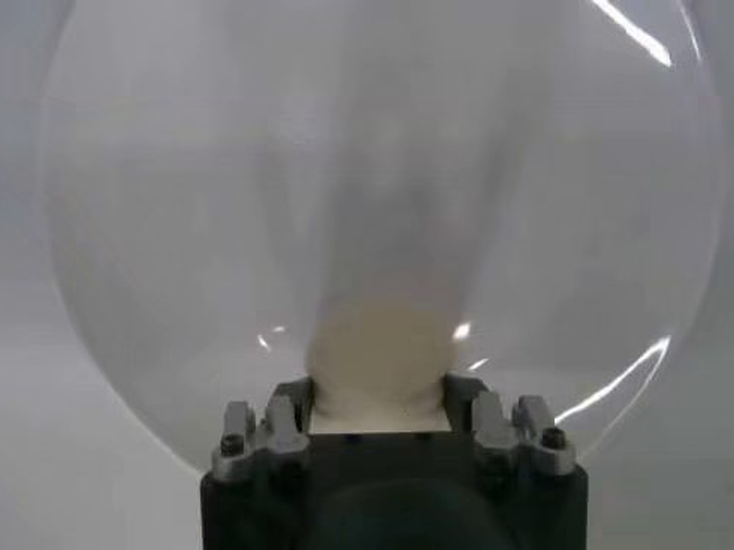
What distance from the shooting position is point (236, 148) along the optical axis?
0.246 m

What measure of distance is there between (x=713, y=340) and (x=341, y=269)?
204 mm

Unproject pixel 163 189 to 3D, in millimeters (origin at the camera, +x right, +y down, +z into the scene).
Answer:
(-101, -42, 244)

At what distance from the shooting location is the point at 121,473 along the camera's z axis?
0.261 m

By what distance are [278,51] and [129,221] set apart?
11.1 cm

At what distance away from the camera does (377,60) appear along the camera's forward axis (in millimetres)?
245

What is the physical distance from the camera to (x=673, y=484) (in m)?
0.270

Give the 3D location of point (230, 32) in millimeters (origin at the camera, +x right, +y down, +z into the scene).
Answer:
(-66, -118, 240)

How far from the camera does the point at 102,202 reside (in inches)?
9.22

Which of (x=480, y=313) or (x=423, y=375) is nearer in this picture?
(x=423, y=375)

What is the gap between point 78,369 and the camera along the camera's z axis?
10.10 inches

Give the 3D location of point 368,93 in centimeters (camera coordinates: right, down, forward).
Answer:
(0.1, -9.0, 24.7)

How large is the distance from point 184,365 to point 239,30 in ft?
0.552

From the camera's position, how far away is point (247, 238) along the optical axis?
0.823 ft

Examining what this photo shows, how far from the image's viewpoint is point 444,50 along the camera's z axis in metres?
0.245

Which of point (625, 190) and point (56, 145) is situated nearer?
point (56, 145)

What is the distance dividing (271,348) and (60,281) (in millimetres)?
104

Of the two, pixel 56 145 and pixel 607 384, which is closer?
pixel 56 145

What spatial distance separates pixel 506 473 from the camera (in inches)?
5.92

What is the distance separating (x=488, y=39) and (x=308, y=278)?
0.149 metres

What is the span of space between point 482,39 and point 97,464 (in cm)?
29.7
